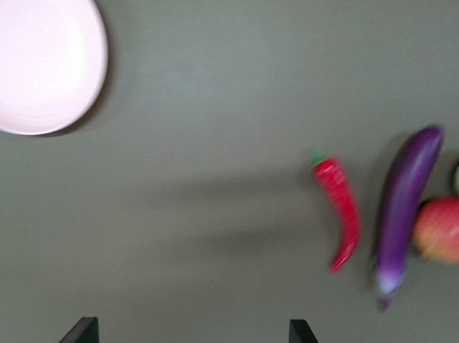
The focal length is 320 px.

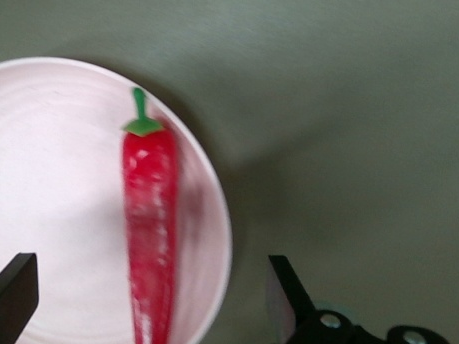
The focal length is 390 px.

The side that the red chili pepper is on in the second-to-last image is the right.
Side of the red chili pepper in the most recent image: left.
